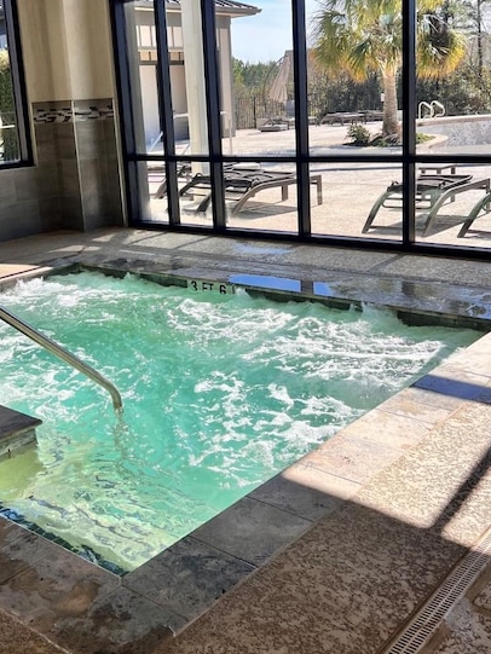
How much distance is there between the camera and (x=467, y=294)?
493cm

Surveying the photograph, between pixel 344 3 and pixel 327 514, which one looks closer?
pixel 327 514

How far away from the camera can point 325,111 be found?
6460mm

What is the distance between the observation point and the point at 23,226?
7966 mm

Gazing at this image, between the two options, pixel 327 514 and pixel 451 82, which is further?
pixel 451 82

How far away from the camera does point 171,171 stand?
7717mm

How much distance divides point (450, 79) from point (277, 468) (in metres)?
3.75

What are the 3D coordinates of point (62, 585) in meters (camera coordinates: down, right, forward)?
(0.74, -0.52, 2.22)

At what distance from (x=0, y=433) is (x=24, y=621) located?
1.32 meters

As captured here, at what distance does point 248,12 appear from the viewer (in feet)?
22.0

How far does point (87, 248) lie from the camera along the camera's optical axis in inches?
281

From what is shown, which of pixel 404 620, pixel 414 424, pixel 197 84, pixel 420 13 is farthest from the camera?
pixel 197 84

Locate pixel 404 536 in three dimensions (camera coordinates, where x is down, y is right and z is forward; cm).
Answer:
(63, 48, 239)

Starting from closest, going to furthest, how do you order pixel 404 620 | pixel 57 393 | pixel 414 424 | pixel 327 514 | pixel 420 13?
1. pixel 404 620
2. pixel 327 514
3. pixel 414 424
4. pixel 57 393
5. pixel 420 13

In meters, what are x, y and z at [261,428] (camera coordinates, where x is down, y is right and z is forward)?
(0.49, 0.08, 3.77)

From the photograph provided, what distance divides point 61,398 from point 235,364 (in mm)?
1019

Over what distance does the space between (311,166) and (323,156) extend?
185 millimetres

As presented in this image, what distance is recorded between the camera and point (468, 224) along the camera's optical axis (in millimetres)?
6064

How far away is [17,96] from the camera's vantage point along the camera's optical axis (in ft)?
25.6

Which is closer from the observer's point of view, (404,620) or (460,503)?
(404,620)

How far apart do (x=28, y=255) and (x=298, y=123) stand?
2738mm

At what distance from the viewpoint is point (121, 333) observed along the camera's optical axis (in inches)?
206

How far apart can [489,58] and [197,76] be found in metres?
2.94
